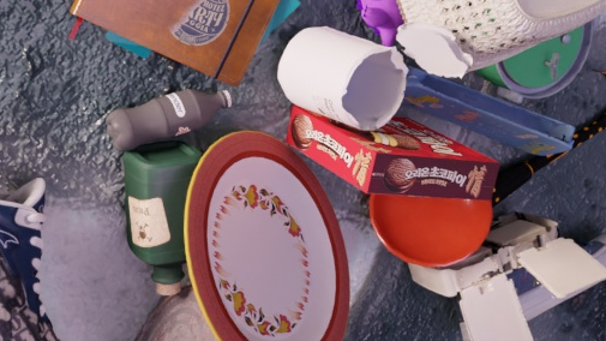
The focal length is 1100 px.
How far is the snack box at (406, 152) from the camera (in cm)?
100.7
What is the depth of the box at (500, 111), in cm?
109.1
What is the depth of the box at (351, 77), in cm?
96.8
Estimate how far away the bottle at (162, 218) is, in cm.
95.9
